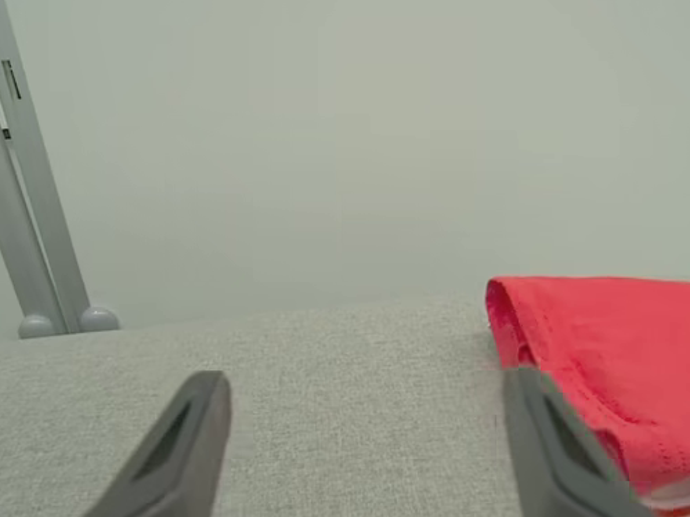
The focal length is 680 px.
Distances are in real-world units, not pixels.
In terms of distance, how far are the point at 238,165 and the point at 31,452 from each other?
1.475 feet

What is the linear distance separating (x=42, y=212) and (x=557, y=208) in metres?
0.553

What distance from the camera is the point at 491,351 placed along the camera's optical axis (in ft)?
1.210

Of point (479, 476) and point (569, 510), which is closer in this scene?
point (569, 510)

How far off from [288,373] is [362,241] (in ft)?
1.347

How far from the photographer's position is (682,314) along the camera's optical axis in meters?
0.331

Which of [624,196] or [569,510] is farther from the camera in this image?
[624,196]

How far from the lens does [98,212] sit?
716mm

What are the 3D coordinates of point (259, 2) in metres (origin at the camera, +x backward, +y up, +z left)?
(-0.659, 0.235, 0.078)

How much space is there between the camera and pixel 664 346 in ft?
0.986

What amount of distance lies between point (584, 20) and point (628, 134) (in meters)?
0.133

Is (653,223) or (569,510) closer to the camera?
(569,510)

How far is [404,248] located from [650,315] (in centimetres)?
44.7

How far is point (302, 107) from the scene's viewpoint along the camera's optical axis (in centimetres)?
70.0

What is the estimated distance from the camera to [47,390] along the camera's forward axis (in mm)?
360

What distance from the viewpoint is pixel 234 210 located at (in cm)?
72.9

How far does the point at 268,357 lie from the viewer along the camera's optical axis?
0.379 metres

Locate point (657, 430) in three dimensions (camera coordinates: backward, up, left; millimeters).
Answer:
(-226, -58, -106)

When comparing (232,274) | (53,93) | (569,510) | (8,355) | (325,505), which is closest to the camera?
(569,510)

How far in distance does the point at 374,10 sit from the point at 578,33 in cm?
20.8

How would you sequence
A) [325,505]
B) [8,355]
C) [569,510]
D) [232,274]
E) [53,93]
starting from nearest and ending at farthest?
[569,510]
[325,505]
[8,355]
[53,93]
[232,274]

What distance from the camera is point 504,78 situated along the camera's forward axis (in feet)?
2.338

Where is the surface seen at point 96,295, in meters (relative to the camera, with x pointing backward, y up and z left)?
(-0.749, -0.041, 0.272)
